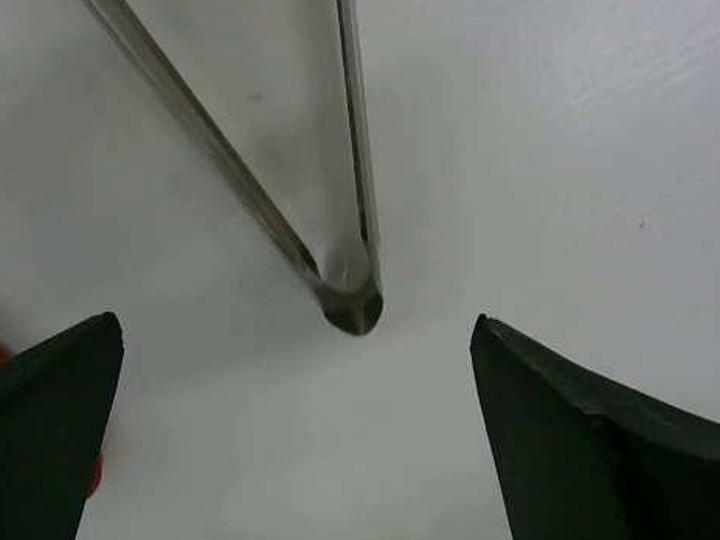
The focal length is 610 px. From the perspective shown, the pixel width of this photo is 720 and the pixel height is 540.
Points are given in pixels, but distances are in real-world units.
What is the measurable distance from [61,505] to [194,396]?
141 millimetres

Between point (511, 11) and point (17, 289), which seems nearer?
point (511, 11)

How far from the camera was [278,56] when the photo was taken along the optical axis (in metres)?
0.175

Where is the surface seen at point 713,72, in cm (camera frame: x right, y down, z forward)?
(10.4, -5.9, 18.4)

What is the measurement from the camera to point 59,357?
113 mm

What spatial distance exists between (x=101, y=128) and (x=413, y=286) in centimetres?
11.9

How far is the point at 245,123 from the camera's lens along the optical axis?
0.611 feet

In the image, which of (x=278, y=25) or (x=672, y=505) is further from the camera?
(x=278, y=25)

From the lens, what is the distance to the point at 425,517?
30.9 cm

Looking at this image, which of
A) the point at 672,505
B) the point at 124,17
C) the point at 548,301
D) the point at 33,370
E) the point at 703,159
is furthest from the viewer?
the point at 548,301

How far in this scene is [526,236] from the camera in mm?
215

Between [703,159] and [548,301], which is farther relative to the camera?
[548,301]

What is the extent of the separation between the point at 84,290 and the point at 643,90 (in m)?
0.201

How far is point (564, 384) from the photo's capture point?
0.100m

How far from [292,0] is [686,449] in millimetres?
146

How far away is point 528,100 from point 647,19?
3.8 cm

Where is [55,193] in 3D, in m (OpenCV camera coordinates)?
(-0.102, -0.026, 0.197)

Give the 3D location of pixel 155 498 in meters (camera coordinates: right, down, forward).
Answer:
(-0.100, 0.112, 0.294)

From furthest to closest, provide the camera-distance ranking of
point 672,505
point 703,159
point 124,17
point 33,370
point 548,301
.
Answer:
point 548,301
point 703,159
point 124,17
point 33,370
point 672,505

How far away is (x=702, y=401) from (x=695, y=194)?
10.5 cm

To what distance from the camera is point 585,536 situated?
0.090m

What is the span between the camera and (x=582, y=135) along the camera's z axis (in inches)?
7.63

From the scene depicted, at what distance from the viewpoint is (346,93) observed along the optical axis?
182 millimetres
